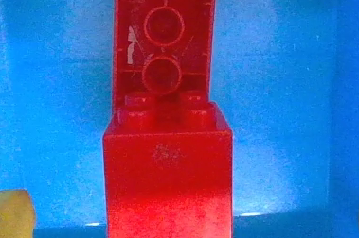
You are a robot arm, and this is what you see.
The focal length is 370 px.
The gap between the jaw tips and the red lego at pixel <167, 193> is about 0.9 centimeters.
